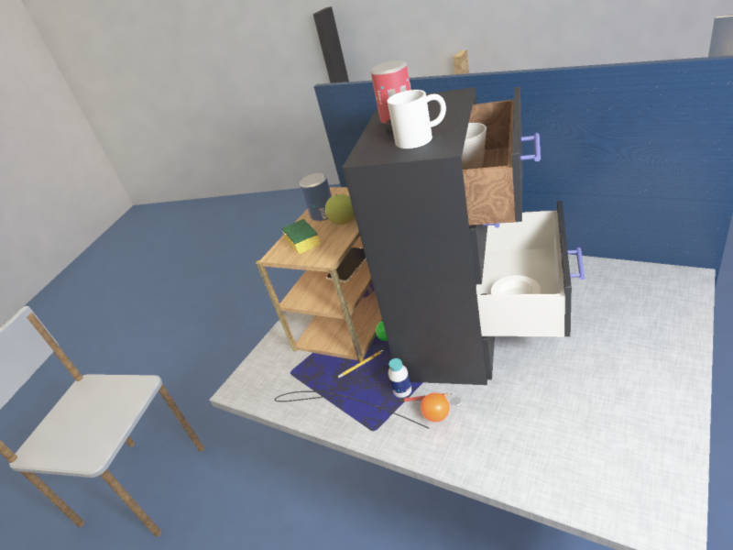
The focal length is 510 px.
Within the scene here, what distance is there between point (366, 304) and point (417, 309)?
435mm

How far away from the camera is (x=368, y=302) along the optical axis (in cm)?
154.8

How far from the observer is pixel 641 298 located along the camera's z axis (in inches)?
52.63

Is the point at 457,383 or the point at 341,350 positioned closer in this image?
the point at 457,383

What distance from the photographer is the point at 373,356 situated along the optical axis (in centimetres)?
136.9

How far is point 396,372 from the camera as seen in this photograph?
1204mm

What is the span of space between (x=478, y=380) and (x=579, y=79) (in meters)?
0.767

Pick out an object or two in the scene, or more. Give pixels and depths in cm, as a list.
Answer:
- can (315, 195): 133.9 cm
- bottle (399, 379): 120.7 cm

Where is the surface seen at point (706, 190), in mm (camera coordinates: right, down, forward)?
(836, -208, 1257)

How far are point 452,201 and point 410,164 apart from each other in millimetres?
102

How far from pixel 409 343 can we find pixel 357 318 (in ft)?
1.085

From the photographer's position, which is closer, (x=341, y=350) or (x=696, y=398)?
(x=696, y=398)

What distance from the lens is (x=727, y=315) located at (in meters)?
2.263

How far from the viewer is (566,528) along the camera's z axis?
0.938 metres

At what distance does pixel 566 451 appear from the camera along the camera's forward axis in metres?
1.043

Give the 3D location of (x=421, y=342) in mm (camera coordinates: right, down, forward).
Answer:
(128, 155, 1181)

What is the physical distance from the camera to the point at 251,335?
287.4 cm
